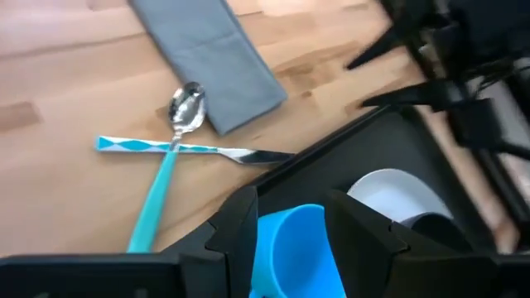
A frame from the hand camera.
Query: Which image half, left or right, should the arm drop a lid in so it is on the other side from the spoon located at (185, 108)?
Result: right
Query: Which half, bottom or top, does the spoon located at (185, 108) occupy after the frame is given a three-quarter turn clockwise?
Result: bottom
